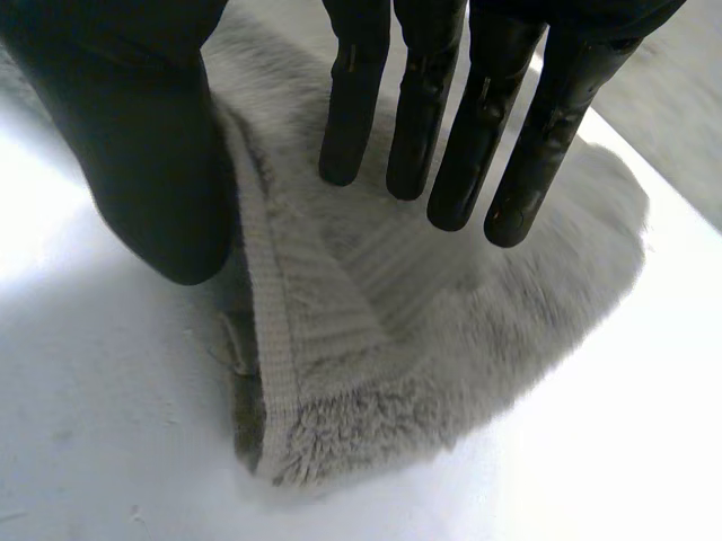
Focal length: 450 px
- What's the camera's distance to pixel 694,98? Roughly is fine.
- The camera is 0.47 m from pixel 694,98.
- From pixel 659,77, how far is pixel 694,98? Roughly is fine.
- Somewhere around 0.04 m.
- How far is pixel 657,69 from me, looking through this camera? Roughly is fine.
- Pixel 657,69 sits about 0.49 m away.
- Under 1 m from the camera, pixel 659,77? Yes or no?
- yes
- In this picture, how far from the camera is pixel 692,99? Roughly is fine.
- Approximately 0.48 m.
